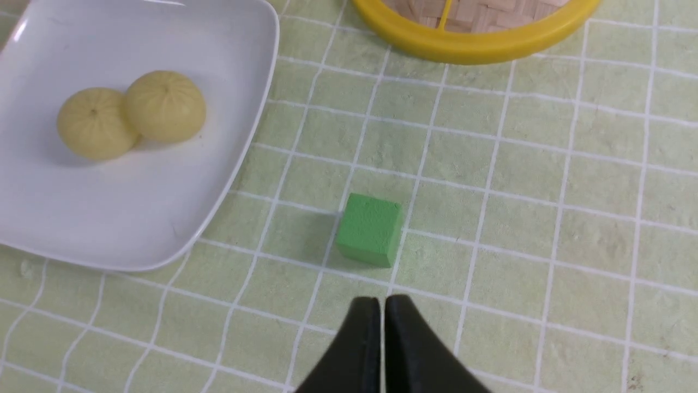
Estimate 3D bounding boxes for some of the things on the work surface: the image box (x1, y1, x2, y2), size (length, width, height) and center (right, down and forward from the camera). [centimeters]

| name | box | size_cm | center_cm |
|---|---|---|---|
| green block | [335, 193, 403, 267] | [3.8, 3.7, 3.5] | [1.6, 2.6, 32.3] |

